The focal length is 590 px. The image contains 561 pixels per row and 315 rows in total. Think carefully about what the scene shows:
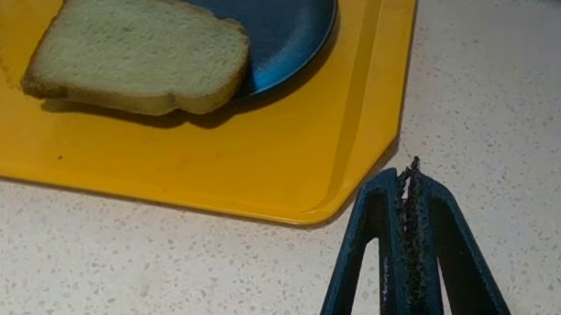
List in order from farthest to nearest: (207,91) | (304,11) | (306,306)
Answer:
1. (304,11)
2. (207,91)
3. (306,306)

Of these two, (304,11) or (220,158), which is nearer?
(220,158)

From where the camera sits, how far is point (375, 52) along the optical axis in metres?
0.41

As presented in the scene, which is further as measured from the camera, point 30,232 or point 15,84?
point 15,84

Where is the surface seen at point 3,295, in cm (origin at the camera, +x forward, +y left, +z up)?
(36.1, 16.2, -8.2)

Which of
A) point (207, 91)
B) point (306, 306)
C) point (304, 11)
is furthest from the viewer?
point (304, 11)

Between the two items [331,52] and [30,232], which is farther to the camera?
[331,52]

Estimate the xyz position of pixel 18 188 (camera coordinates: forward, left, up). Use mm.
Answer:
(400, 166, -21)

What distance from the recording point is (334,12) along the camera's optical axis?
457 millimetres

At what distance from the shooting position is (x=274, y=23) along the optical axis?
0.46 m

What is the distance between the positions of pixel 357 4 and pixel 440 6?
2.66 inches

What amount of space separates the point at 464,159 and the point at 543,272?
91 millimetres

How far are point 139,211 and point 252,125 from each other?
9.5 centimetres

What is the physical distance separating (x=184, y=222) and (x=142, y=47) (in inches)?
5.00

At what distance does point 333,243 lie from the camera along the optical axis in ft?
1.18

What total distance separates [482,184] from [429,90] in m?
0.09

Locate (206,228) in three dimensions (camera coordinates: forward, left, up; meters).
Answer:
(0.375, 0.045, -0.045)

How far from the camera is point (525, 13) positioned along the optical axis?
0.47m

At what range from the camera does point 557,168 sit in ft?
1.28

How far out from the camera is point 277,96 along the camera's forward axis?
43.3 cm

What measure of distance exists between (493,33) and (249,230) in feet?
0.82

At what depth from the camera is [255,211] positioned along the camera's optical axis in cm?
37.3

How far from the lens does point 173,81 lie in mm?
404
